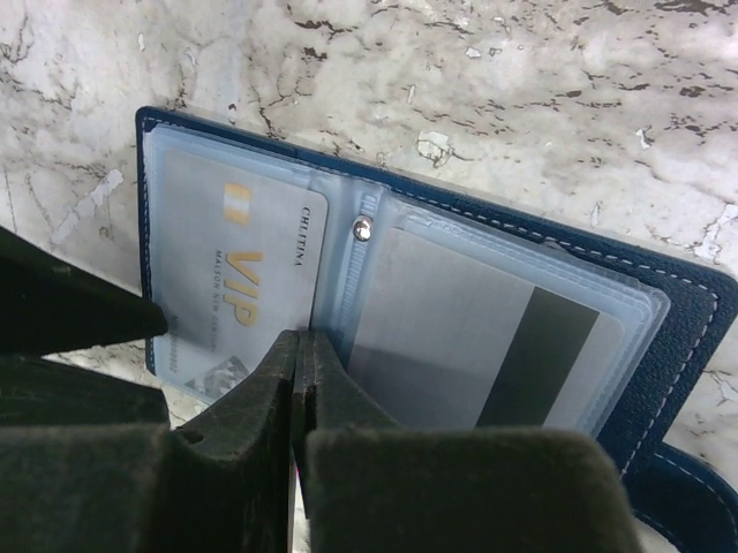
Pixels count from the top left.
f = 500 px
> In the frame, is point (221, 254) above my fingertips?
Yes.
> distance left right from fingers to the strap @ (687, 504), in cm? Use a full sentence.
Compared with the fingertips, the strap @ (687, 504) sits off to the side by 8.6 cm right.
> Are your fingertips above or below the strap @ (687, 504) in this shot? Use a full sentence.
In the shot, the fingertips are above the strap @ (687, 504).
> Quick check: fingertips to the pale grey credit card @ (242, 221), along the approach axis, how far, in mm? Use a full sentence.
Measured along the approach axis, the fingertips are short of the pale grey credit card @ (242, 221) by 24 mm.
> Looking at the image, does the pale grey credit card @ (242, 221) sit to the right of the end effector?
No.
